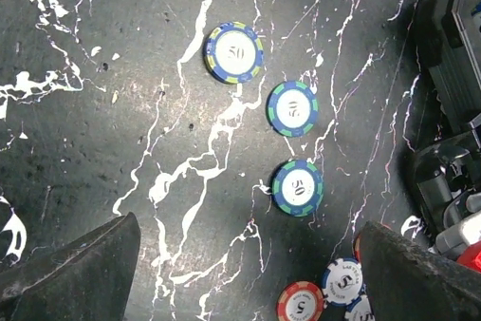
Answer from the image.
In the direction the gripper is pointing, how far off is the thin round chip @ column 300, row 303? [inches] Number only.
1.8
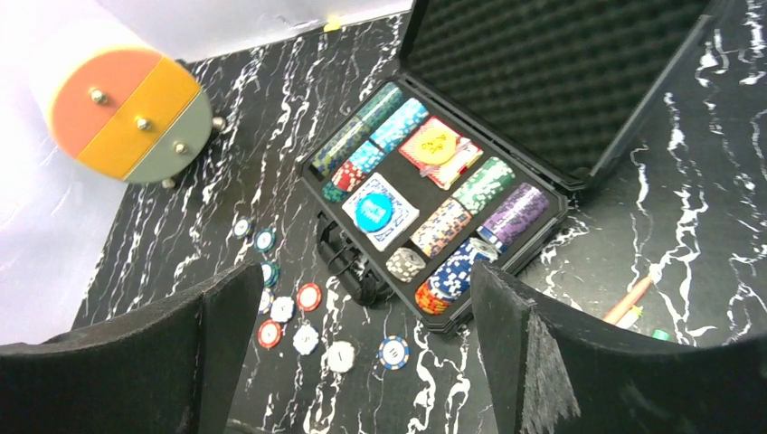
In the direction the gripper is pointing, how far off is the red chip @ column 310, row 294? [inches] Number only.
7.9
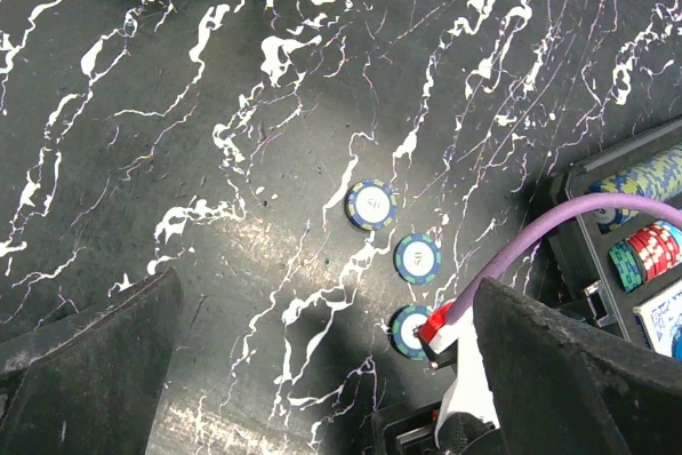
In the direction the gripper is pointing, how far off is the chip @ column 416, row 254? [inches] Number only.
6.1
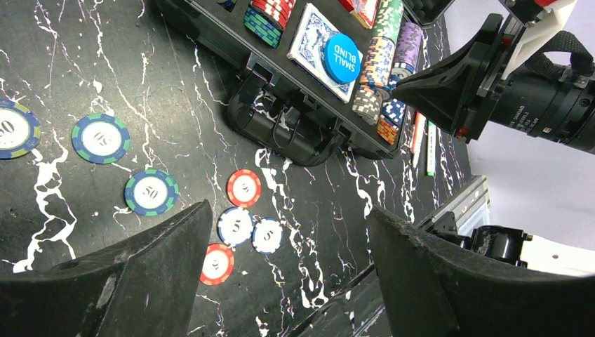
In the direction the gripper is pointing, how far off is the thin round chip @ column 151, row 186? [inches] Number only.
2.9
